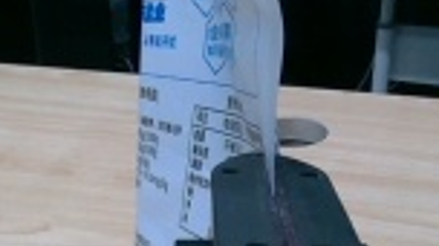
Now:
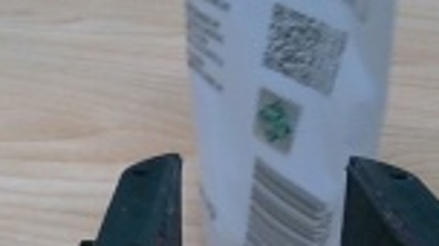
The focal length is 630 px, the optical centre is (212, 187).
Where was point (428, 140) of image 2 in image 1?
out of view
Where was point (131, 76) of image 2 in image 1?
out of view
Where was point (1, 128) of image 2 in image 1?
out of view
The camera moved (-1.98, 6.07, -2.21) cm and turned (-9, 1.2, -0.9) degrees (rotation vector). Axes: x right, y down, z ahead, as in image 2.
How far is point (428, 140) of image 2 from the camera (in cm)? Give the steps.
In image 1: out of view, so can't triangulate
Depth by eye ≈ 24.4 cm
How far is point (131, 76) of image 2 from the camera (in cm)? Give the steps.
In image 1: out of view, so can't triangulate
Depth by eye ≈ 29.1 cm
